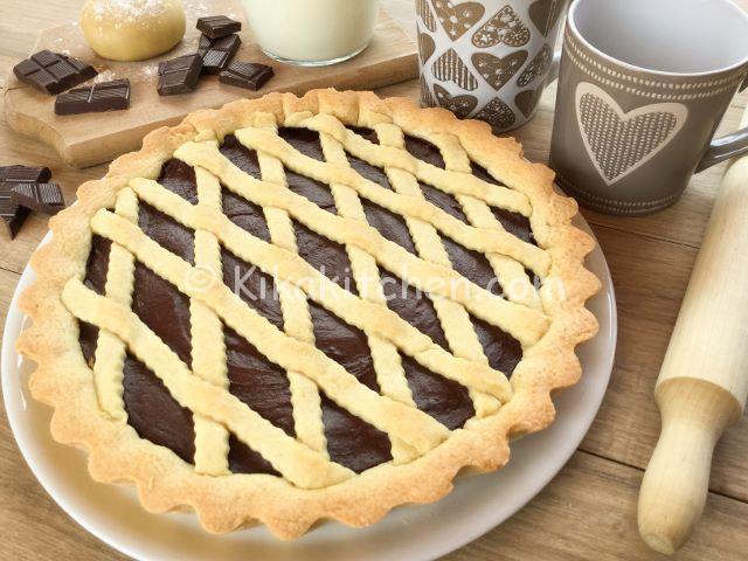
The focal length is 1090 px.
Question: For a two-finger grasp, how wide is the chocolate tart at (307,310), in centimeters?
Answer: Edge to edge, the chocolate tart at (307,310) spans 26 cm.

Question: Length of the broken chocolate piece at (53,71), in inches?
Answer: Based on the photo, the length of the broken chocolate piece at (53,71) is estimated at 2 in.

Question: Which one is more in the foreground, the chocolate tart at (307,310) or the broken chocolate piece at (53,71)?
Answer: In this photo, of the chocolate tart at (307,310) and the broken chocolate piece at (53,71), the one closer to the camera is the chocolate tart.

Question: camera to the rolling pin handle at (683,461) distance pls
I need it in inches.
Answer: The rolling pin handle at (683,461) sits 17 in from the camera.

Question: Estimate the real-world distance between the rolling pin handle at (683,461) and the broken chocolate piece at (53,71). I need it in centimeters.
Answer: Taking depth into account, the rolling pin handle at (683,461) and the broken chocolate piece at (53,71) are 44 cm apart.

